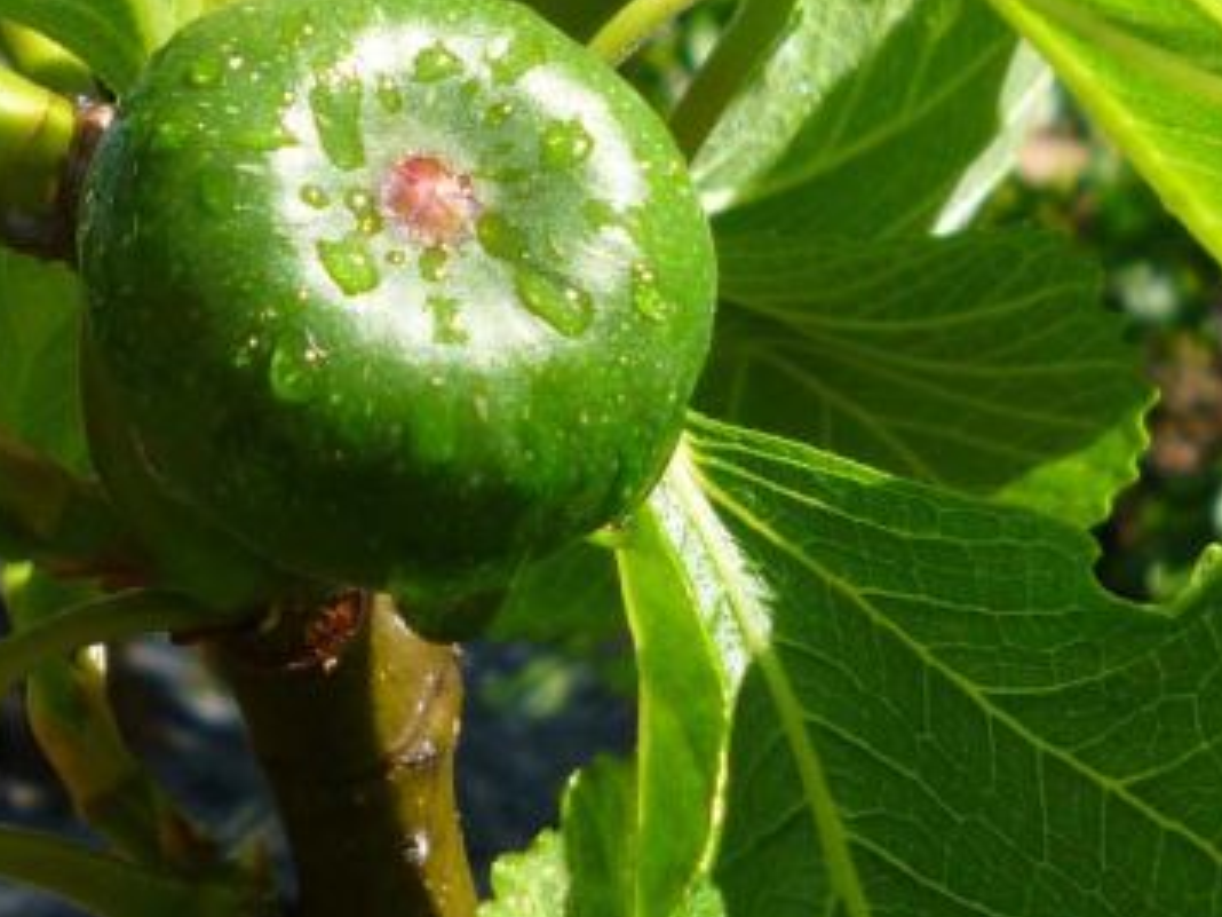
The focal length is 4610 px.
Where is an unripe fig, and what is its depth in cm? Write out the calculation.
Pixel: (396, 279)
Edges: (121, 115), (664, 451)
Size in the image = √((664 - 121)² + (451 - 115)²) = 639 px
Actual size ≈ 4.2 cm
Depth = focal length × actual size / size in the image = 4610 × 4.2 / 639 = 30.3 cm
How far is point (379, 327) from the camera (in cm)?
29.6
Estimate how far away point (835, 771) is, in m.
0.33
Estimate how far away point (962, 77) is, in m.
0.41
